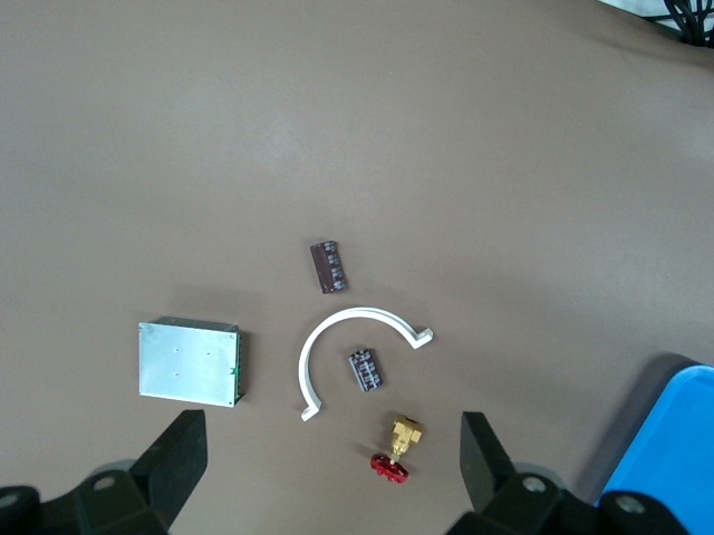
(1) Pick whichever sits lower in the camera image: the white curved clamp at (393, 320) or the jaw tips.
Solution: In the camera image, the jaw tips appear lower than the white curved clamp at (393, 320).
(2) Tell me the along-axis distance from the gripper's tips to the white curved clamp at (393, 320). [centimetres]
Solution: It's 36.1 centimetres.
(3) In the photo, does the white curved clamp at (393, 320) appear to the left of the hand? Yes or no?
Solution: No
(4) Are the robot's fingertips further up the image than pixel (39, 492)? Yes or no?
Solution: Yes.
